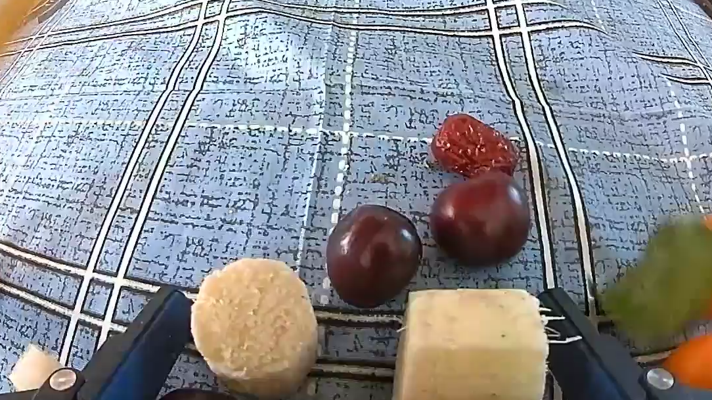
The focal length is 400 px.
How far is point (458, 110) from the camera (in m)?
0.15
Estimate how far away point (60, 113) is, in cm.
15.7
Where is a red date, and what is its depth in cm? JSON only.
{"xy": [467, 148], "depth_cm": 13.0}
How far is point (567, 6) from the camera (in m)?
0.21
